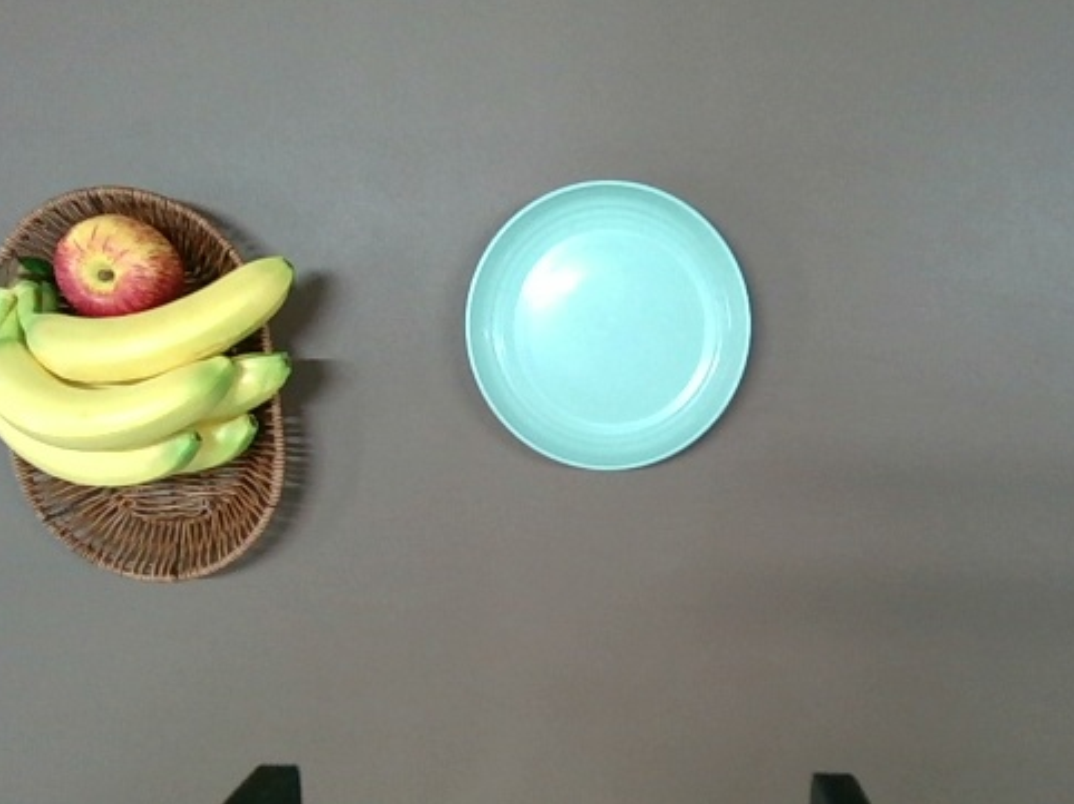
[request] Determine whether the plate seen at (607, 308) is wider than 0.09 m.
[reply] Yes.
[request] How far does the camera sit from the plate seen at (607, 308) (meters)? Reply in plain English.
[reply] Roughly 0.619 m.
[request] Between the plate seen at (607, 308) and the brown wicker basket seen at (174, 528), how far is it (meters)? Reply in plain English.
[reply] It's about 0.367 m.
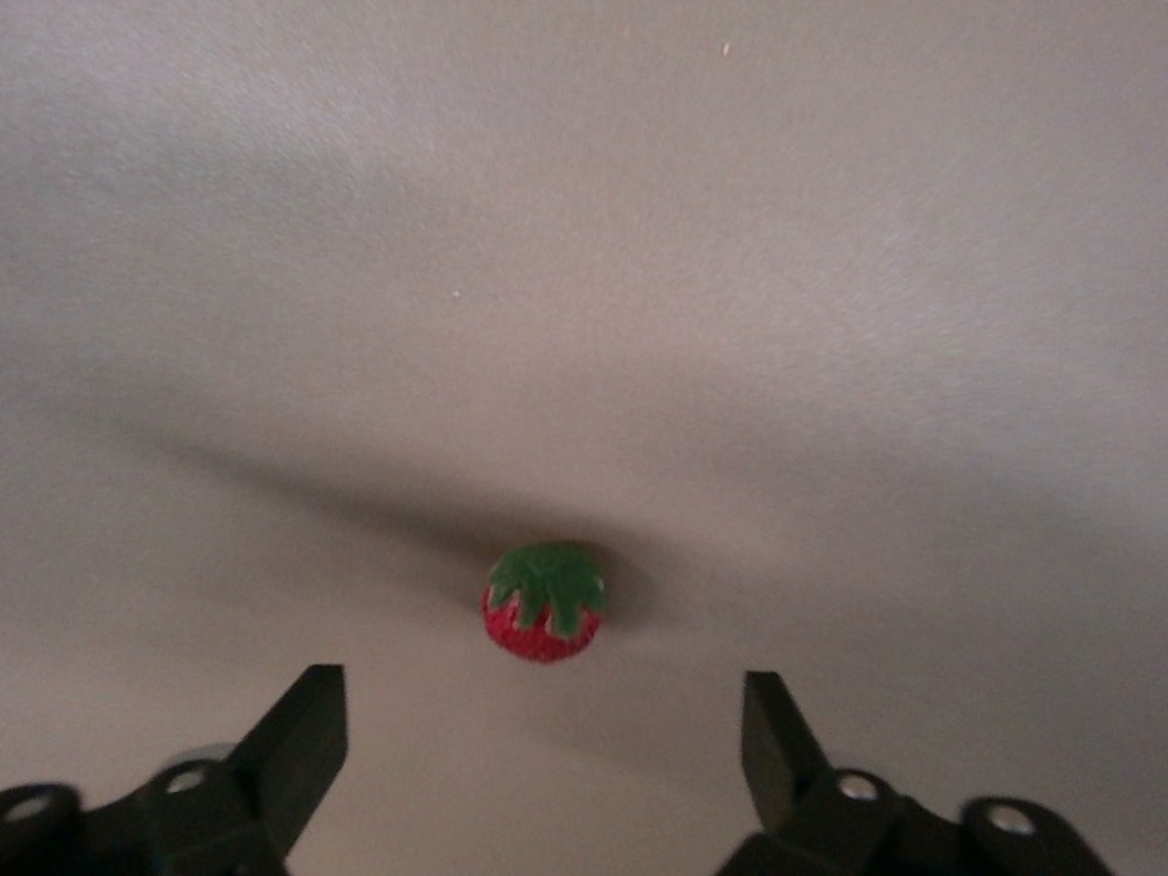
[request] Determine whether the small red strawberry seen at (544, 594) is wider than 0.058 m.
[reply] No.
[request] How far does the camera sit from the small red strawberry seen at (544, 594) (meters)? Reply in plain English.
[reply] Roughly 0.180 m.
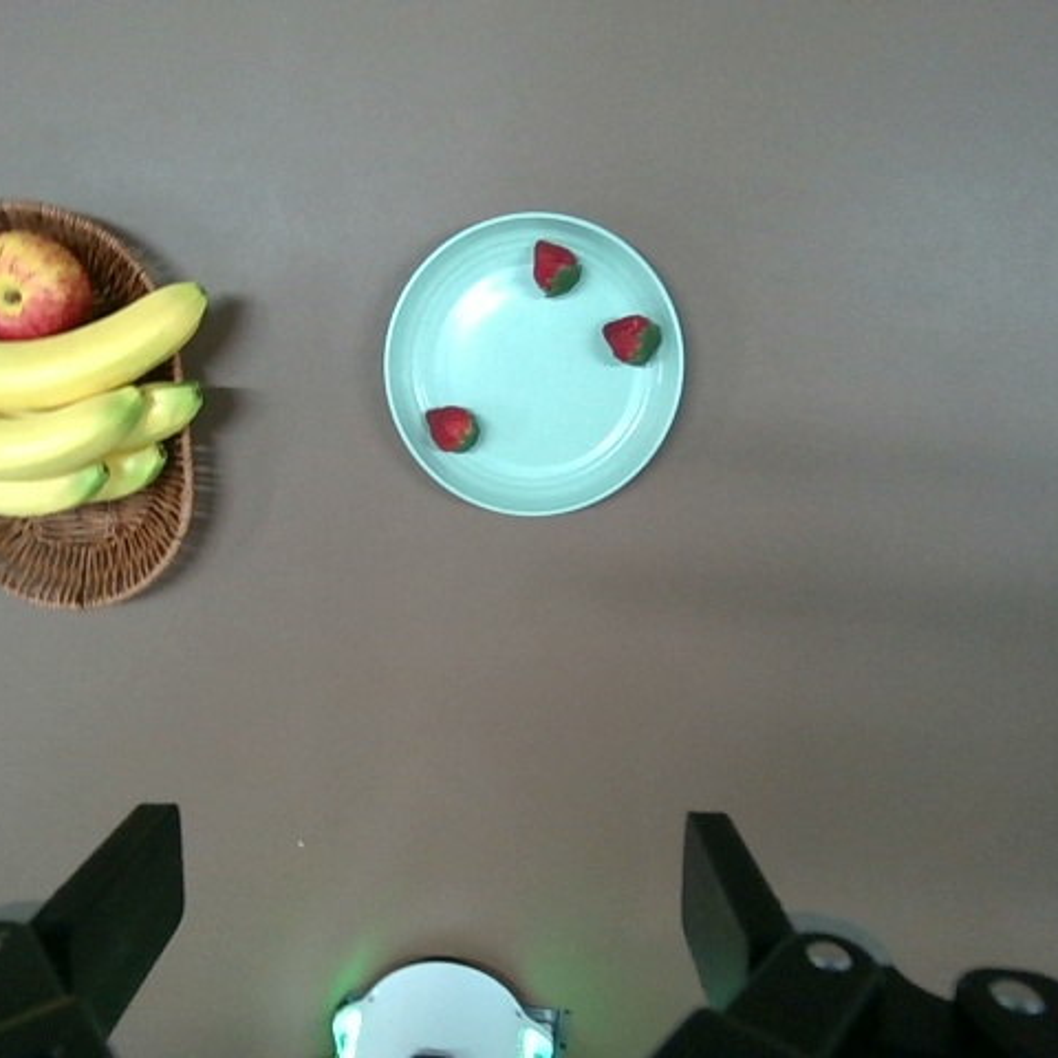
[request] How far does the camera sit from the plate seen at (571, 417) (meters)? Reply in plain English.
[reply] Roughly 0.595 m.
